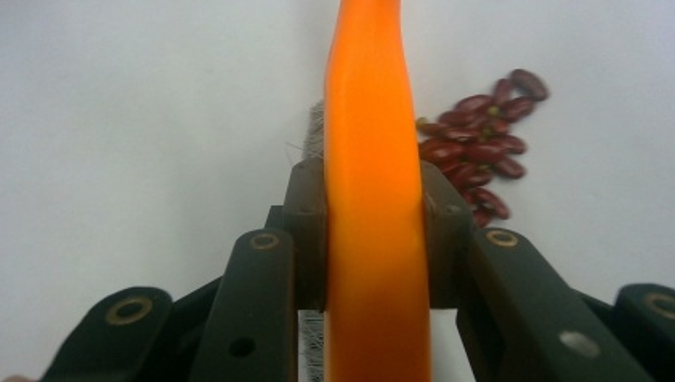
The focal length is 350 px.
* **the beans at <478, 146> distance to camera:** 5.6 in
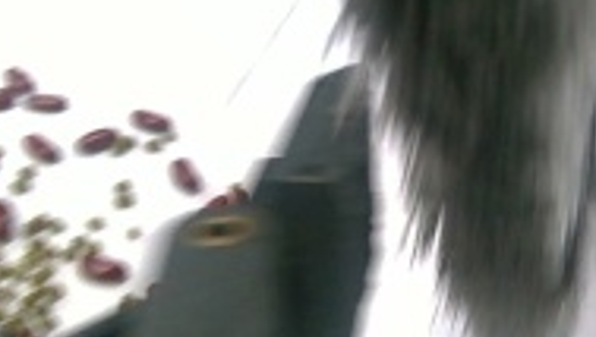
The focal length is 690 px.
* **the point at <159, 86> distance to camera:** 12.7 in
